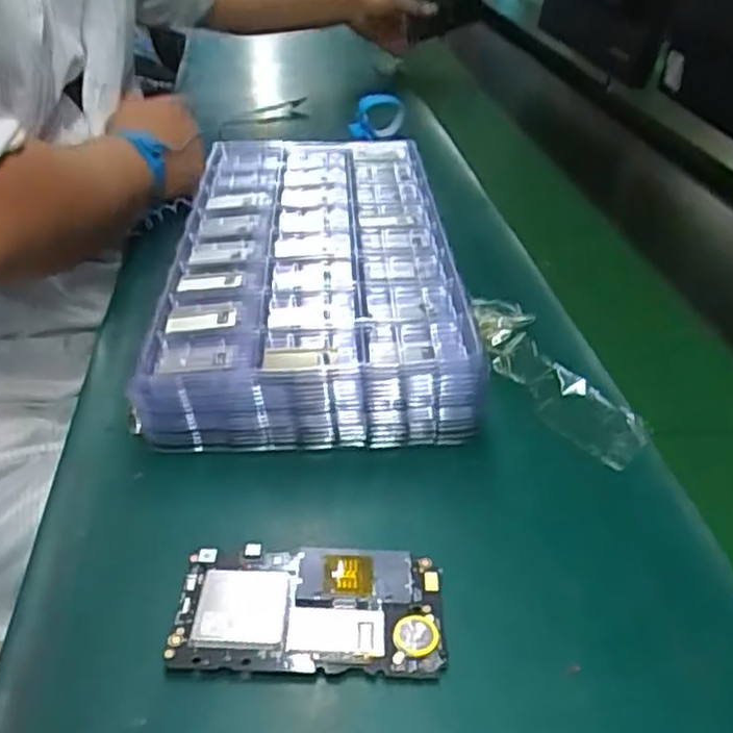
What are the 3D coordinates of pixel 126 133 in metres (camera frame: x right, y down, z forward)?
(-0.214, -0.207, 0.647)

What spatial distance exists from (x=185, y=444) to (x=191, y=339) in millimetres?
68

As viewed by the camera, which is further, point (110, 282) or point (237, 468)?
point (110, 282)

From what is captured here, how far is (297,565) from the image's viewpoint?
14.33 inches

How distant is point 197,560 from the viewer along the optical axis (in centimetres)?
36.7

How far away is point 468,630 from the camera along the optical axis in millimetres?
343

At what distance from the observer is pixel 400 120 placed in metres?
0.961

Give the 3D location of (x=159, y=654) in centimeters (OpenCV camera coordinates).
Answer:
(-9.4, 13.1, 32.7)

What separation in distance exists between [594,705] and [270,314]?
292mm

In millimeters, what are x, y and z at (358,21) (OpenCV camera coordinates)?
(-12, -515, 1086)

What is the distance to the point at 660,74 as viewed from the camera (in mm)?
1034

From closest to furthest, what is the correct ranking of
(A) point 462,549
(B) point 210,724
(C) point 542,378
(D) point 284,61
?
(B) point 210,724
(A) point 462,549
(C) point 542,378
(D) point 284,61

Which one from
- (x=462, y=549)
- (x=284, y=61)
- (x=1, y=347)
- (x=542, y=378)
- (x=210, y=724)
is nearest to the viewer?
(x=210, y=724)

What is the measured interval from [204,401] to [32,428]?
27.8 cm

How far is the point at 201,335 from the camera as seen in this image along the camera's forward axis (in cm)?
45.9

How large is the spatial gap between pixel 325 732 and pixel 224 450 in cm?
18.6

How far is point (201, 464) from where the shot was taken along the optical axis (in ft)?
1.443

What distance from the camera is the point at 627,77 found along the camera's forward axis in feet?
3.791

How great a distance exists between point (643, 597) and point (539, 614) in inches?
2.26

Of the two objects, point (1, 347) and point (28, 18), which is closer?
point (28, 18)

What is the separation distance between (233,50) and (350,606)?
39.34 inches

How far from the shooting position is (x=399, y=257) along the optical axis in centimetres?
54.6

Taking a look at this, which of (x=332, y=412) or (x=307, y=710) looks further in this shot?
(x=332, y=412)
